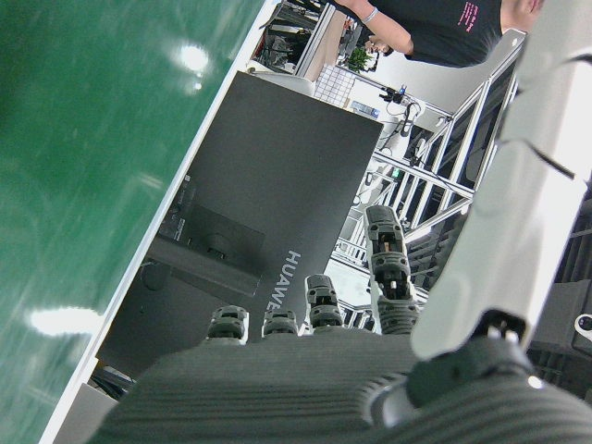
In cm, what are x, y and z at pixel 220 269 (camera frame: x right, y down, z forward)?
(-10.1, 5.9, 56.7)

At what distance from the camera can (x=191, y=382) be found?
83mm

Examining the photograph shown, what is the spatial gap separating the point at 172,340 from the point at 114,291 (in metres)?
0.448

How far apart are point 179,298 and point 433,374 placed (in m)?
0.630

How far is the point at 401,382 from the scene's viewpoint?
3.15 inches

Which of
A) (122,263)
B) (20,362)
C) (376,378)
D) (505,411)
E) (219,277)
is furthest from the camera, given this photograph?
(219,277)

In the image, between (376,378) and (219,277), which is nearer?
(376,378)

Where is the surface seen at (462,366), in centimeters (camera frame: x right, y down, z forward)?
(2.6, 2.3, 6.8)

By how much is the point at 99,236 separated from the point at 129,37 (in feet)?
0.303

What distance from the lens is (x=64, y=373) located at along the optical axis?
22.8 cm

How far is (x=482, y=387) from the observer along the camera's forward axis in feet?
0.210

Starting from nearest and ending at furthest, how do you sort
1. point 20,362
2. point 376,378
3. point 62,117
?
point 376,378 → point 62,117 → point 20,362

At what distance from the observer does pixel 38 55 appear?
4.20 inches

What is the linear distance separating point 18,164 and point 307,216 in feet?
1.681

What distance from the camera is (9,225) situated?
125mm

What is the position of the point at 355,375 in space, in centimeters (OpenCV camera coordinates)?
(1.1, 2.9, 8.3)

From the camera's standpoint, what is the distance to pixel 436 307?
7.5 centimetres

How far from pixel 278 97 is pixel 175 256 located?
26.9 cm

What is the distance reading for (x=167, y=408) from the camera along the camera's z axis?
7.8 centimetres

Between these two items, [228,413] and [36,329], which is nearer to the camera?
[228,413]

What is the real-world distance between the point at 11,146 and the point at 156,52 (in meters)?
0.079

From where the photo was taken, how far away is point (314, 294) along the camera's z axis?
240mm
